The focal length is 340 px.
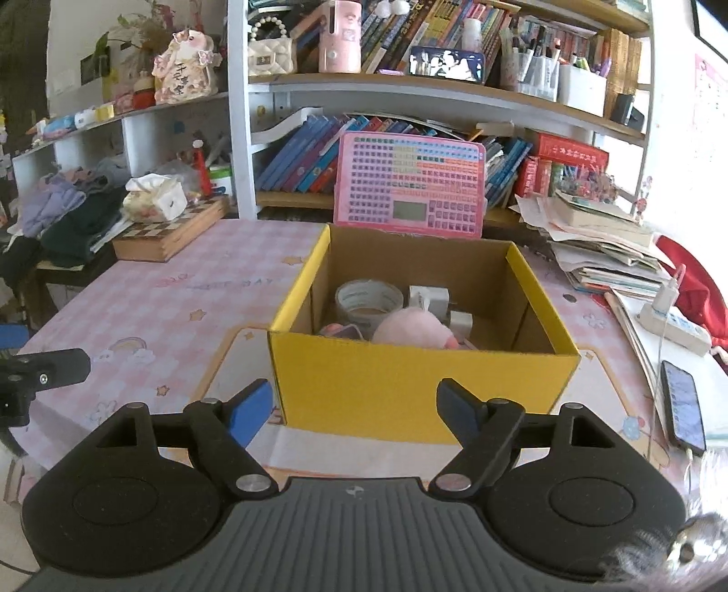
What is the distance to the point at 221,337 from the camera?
40.9 cm

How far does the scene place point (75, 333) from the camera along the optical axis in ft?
1.29

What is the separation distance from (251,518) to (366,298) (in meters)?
0.41

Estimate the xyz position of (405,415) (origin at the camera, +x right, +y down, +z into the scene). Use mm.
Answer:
(44, 92, 268)

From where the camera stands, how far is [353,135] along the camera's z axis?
67.0 centimetres

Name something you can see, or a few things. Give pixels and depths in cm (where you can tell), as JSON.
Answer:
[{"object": "phone", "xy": [683, 403]}, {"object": "power strip", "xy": [674, 326]}, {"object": "pink keyboard toy", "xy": [410, 185], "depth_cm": 67.6}, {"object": "tape roll", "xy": [369, 298], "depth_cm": 45.3}, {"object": "pink plush", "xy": [412, 330], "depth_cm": 27.9}, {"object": "box", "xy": [423, 378], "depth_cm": 24.2}]

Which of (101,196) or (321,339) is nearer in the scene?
(321,339)

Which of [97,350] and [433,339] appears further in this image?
[97,350]

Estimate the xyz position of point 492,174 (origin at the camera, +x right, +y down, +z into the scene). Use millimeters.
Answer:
(324, -299, 701)

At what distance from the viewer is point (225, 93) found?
657 mm

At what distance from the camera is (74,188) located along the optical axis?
2.018 ft

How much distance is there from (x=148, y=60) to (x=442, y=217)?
3.330ft

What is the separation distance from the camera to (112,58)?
2.498 feet

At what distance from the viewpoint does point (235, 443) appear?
69 mm

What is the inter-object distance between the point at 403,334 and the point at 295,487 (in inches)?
9.14

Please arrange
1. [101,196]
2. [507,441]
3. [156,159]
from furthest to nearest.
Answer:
1. [156,159]
2. [101,196]
3. [507,441]

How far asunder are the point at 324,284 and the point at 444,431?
22.4 cm

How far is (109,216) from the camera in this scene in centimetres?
61.0
